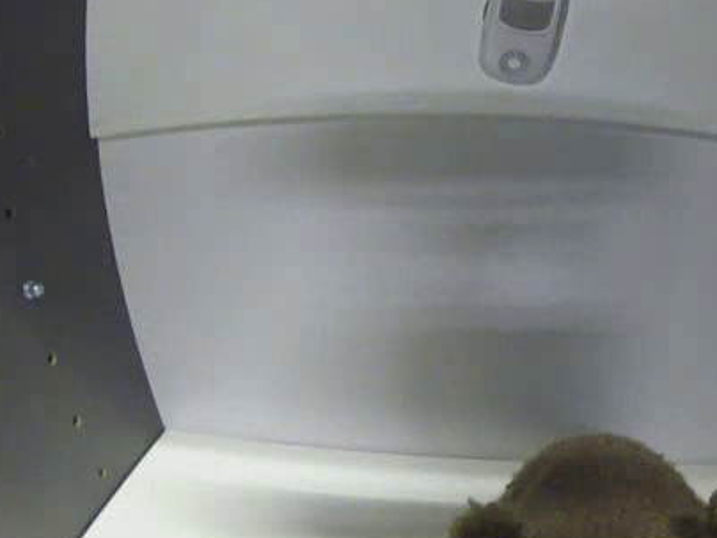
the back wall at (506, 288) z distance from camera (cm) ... 20
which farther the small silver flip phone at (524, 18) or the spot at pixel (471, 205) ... spot at pixel (471, 205)
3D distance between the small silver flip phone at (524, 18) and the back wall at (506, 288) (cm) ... 10
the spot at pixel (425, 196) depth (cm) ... 19
